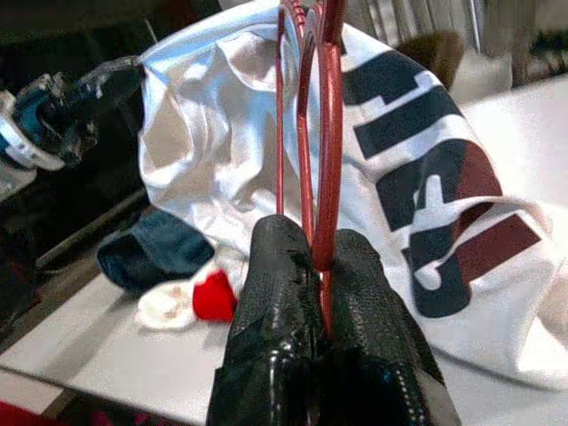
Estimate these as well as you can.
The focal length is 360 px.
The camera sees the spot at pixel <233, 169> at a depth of 11 inches.
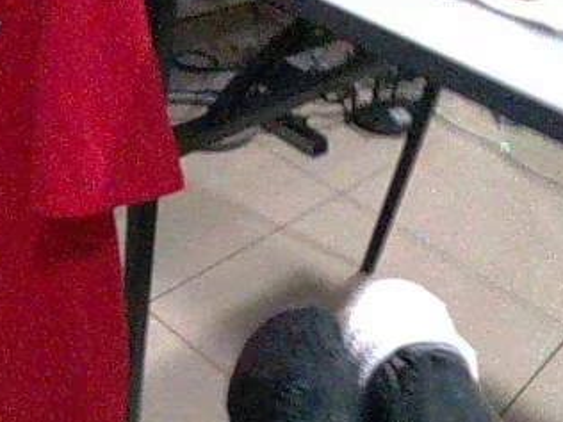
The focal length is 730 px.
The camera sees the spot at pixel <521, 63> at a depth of 16 inches.
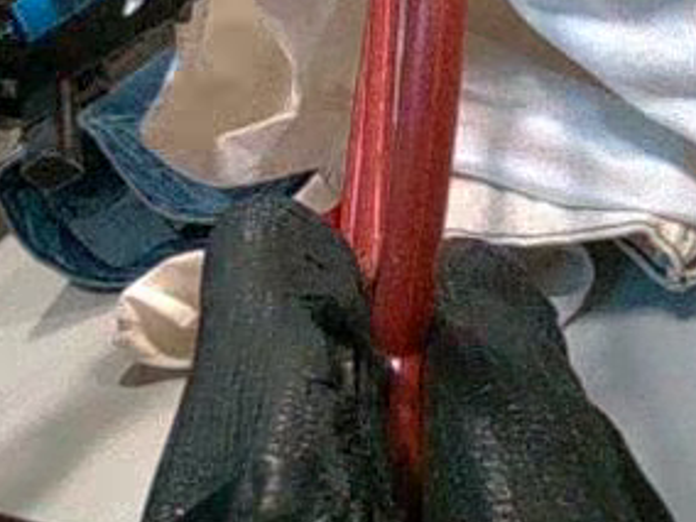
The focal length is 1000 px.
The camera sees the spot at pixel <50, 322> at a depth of 24 inches.
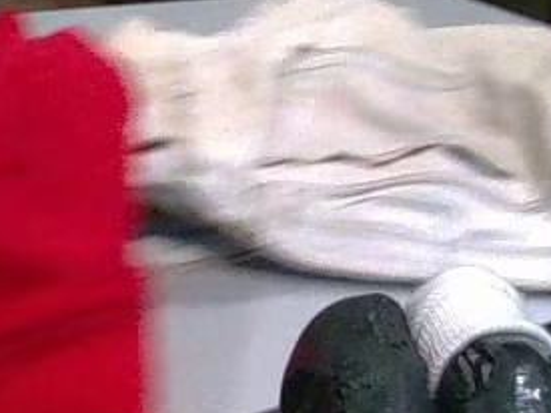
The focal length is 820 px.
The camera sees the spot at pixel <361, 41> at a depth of 24 inches.
